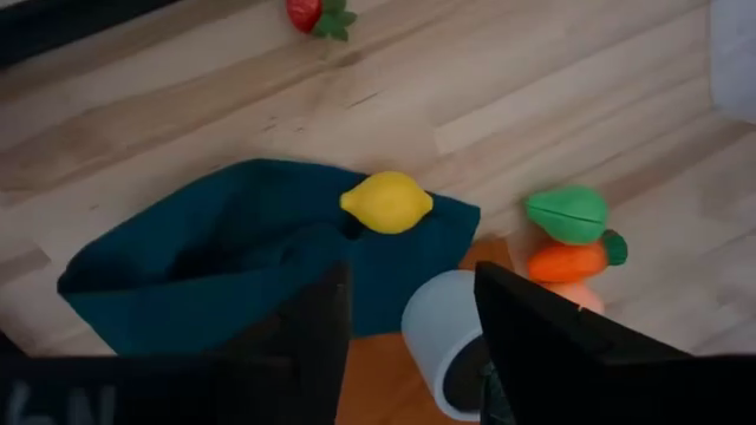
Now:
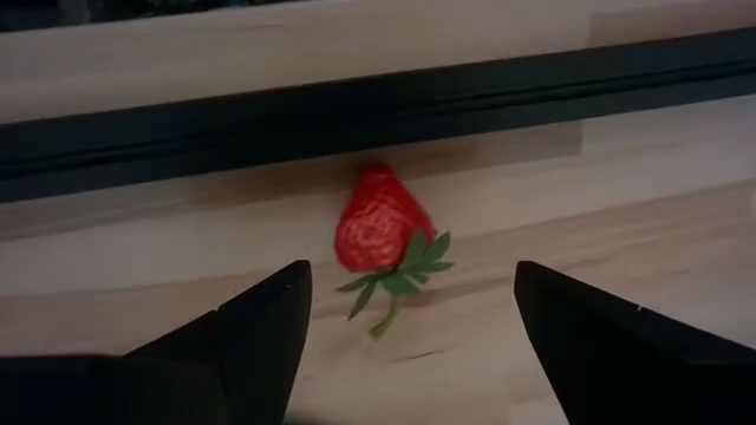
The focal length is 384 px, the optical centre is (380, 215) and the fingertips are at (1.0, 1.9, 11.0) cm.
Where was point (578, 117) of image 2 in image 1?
out of view
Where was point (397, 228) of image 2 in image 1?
out of view
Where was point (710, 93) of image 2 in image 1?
out of view
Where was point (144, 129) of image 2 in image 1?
out of view
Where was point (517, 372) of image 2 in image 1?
[434, 102]
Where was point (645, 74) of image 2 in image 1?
out of view
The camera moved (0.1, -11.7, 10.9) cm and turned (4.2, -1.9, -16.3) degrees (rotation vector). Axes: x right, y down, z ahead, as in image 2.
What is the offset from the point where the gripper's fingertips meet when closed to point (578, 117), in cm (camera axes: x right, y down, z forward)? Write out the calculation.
Match in image 1: out of view, so can't triangulate
Depth by eye ≈ 12.1 cm
Right of the camera = (x − centre x) × depth ÷ focal length = (578 − 380) × 12.1 ÷ 384 = 6.2 cm
Down from the camera = (y − centre y) × depth ÷ focal length = (117 − 215) × 12.1 ÷ 384 = -3.1 cm
Offset = (right, down, depth) − fingertips = (6.2, -3.1, 12.1) − (1.0, 1.9, 11.0) = (5.2, -5.0, 1.1) cm
Between the fingers? no
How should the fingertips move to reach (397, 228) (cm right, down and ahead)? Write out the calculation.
Match in image 1: out of view, so can't triangulate
Depth by eye ≈ 11.4 cm
Right of the camera = (x − centre x) × depth ÷ focal length = (397 − 380) × 11.4 ÷ 384 = 0.5 cm
Down from the camera = (y − centre y) × depth ÷ focal length = (228 − 215) × 11.4 ÷ 384 = 0.4 cm
Offset = (right, down, depth) − fingertips = (0.5, 0.4, 11.4) − (1.0, 1.9, 11.0) = (-0.5, -1.5, 0.4) cm
Between the fingers? maybe
